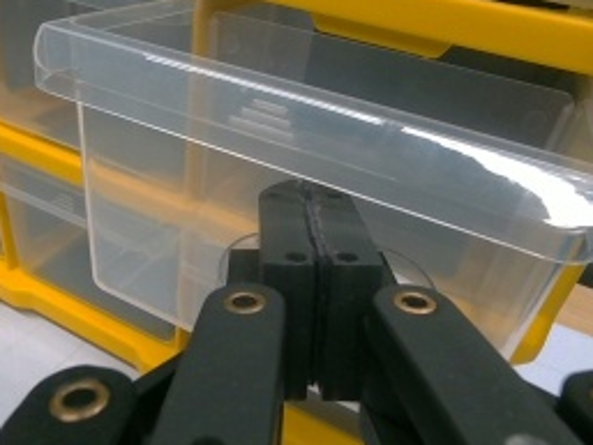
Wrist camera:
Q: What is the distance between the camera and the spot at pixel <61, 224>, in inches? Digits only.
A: 9.7
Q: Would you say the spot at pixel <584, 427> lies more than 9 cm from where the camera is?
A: No.
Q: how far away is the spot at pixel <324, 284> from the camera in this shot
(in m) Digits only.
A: 0.085
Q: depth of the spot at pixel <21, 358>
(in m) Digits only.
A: 0.266
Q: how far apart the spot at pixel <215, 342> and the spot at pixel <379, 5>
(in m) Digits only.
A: 0.111
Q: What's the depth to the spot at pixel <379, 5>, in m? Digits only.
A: 0.139
